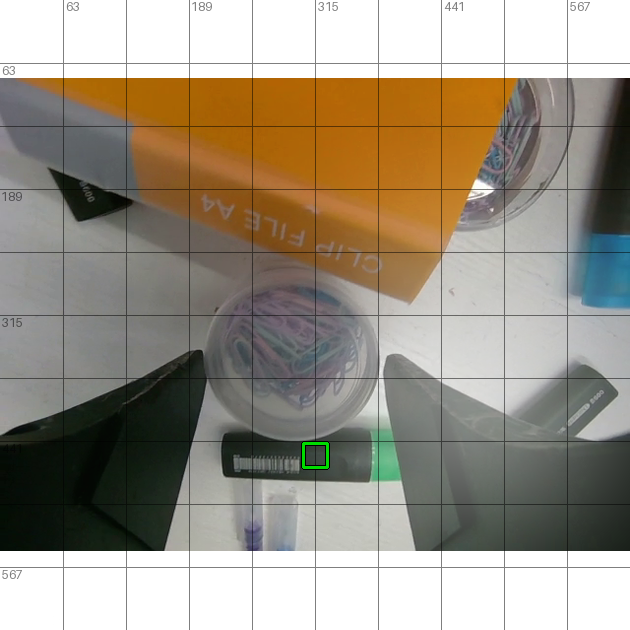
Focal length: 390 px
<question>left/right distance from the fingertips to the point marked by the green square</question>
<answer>right by 0.4in</answer>
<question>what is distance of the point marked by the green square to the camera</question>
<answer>7.3in</answer>
